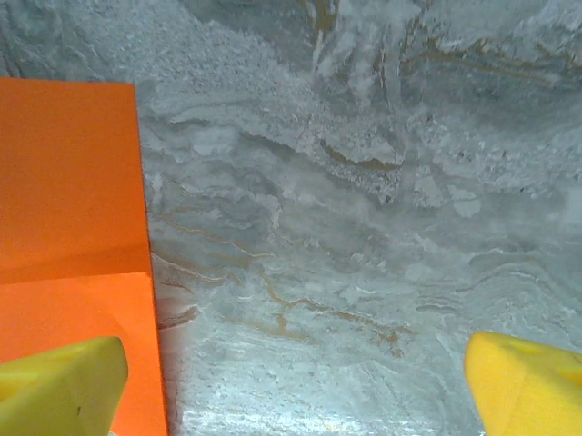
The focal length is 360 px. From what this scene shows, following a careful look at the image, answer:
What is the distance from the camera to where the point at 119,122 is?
18.7cm

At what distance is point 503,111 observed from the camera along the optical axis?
162 mm

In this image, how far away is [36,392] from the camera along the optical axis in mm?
64

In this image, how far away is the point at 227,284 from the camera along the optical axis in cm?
17.6

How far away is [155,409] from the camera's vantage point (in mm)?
173

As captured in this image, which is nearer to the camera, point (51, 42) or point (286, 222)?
point (286, 222)

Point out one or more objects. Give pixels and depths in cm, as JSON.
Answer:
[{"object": "sheet", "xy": [68, 182], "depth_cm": 17.1}]

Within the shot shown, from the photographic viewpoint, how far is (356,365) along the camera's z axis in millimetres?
164

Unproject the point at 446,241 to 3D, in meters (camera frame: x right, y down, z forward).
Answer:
(0.070, 0.010, 0.162)

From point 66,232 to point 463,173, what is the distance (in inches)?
7.49

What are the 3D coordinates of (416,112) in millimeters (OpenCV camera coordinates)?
(59, -51, 168)

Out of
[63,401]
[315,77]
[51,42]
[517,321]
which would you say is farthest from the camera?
[51,42]

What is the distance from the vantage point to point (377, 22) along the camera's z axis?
0.174m

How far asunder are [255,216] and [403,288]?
0.255 feet

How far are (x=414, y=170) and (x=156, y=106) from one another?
0.137m

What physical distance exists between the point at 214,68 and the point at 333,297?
132 mm

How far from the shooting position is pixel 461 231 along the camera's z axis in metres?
0.161

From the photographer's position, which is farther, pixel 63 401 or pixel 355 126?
pixel 355 126
